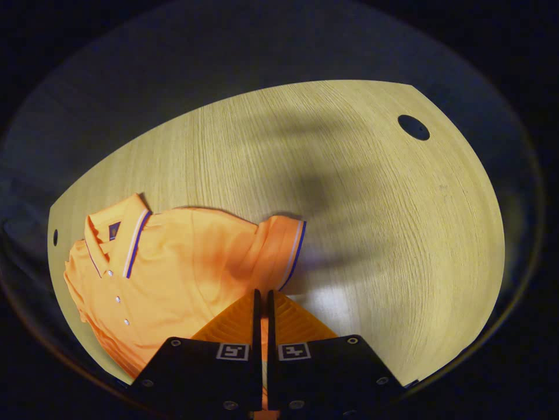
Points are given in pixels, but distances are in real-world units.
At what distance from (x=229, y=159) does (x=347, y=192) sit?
0.141m

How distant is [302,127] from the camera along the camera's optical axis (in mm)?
215

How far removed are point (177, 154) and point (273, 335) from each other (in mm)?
261

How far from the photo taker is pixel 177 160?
22.0 centimetres

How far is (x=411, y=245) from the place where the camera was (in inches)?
6.35

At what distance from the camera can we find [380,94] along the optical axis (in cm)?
22.8

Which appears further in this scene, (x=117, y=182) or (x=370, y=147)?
(x=117, y=182)

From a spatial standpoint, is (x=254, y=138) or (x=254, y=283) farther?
(x=254, y=138)

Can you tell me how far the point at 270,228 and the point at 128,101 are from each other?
0.963 ft

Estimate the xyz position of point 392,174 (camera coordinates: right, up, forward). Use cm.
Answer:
(13.2, 4.7, 18.6)

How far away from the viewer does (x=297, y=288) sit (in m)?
0.162

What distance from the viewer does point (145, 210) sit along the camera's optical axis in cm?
19.2

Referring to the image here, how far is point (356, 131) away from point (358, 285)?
20.2 cm

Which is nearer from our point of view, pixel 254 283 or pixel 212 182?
pixel 254 283

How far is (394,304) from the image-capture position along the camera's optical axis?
0.145 meters

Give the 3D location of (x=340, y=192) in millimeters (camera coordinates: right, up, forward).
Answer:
(64, 21, 186)

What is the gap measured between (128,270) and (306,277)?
221 mm

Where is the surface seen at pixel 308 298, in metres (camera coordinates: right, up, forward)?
(0.030, -0.095, 0.158)

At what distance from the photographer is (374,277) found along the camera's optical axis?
0.157m

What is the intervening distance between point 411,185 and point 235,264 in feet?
0.721

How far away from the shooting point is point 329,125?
213mm
